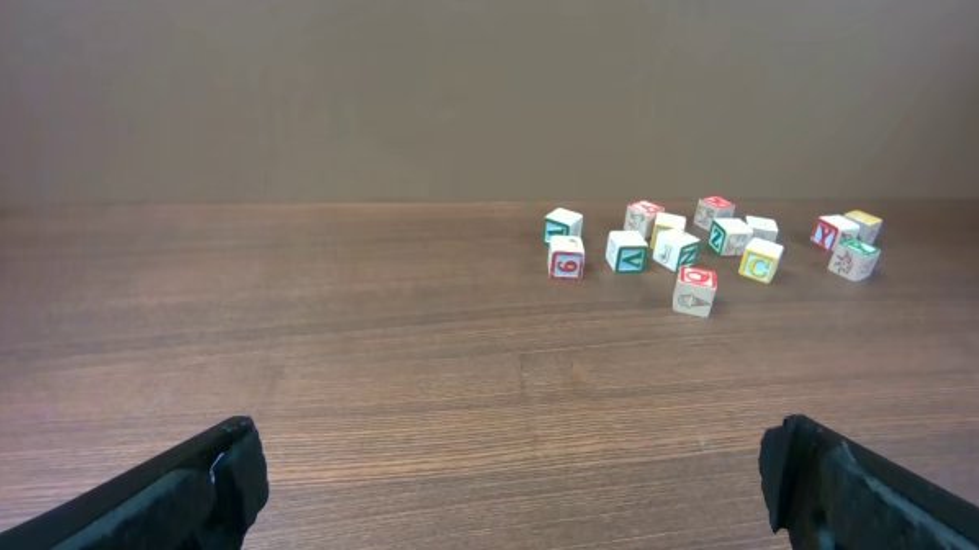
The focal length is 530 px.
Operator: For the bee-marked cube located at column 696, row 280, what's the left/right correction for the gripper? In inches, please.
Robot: Right: 5.7 in
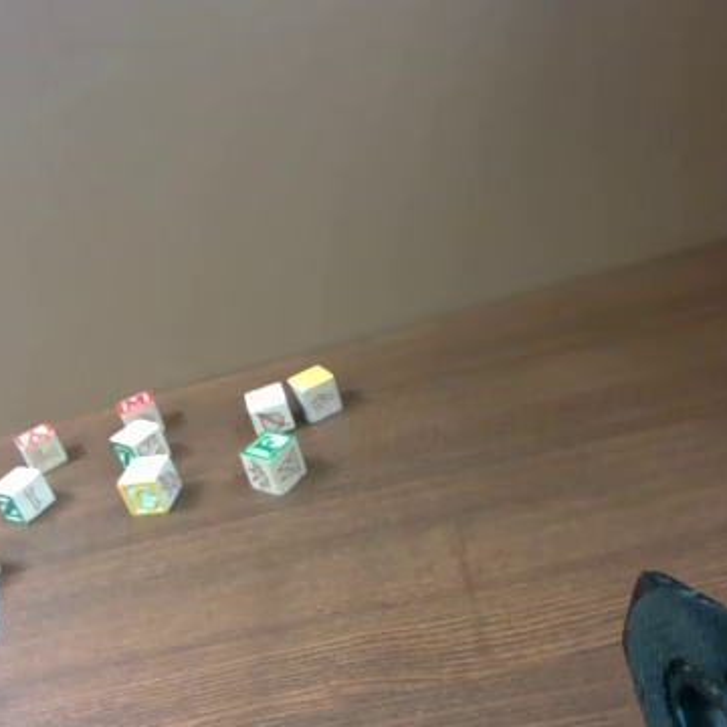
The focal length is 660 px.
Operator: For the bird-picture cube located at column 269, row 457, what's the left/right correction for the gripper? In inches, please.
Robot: Left: 1.2 in
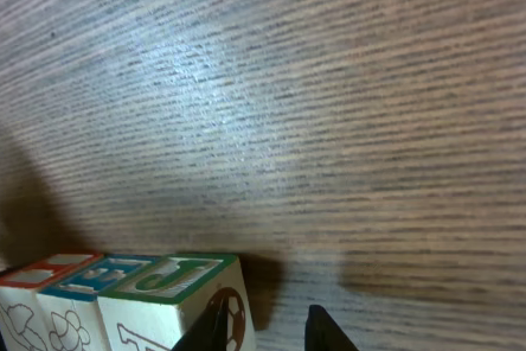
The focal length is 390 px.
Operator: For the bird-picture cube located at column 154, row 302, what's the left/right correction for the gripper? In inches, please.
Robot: Left: 1.1 in
